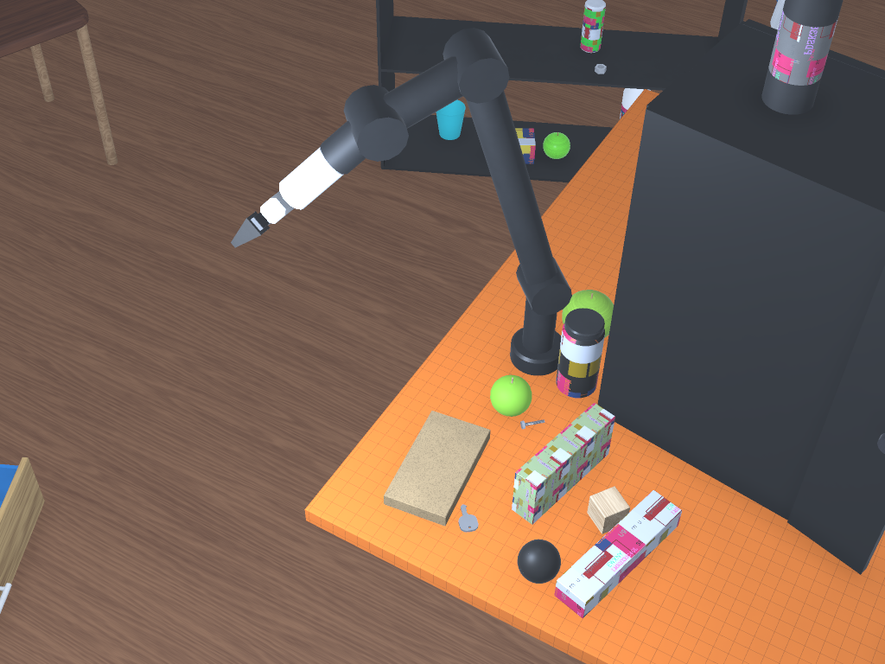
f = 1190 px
How much distance separates the camera from the spot at pixel (414, 514)?
(A) 1.64 meters (B) 2.56 meters
A
Distance of the jar seen at (580, 353) relative to the box seen at (617, 553)?
(A) 0.44 meters (B) 0.30 meters
B
How far off is the spot at pixel (391, 489) from the key seen at (467, 520)?
(A) 0.03 meters (B) 0.06 meters (C) 0.22 meters (D) 0.11 meters
D
Estimate the true distance between the spot at pixel (414, 514) and the spot at pixel (129, 500).
(A) 2.21 meters (B) 0.52 meters (C) 0.25 meters (D) 1.07 meters
D
Does the camera see the spot at pixel (122, 59) from a shorter distance than the jar seen at (580, 353)?
(A) No (B) Yes
A
So which is further, the spot at pixel (391, 489) or the spot at pixel (373, 416)?
(A) the spot at pixel (391, 489) (B) the spot at pixel (373, 416)
B
Work out which of the key seen at (467, 520) and the spot at pixel (129, 500) is closer to the camera.
(A) the key seen at (467, 520) (B) the spot at pixel (129, 500)
A
The box seen at (617, 553) — depth?
(A) 1.55 meters (B) 0.75 meters (C) 3.24 meters
A
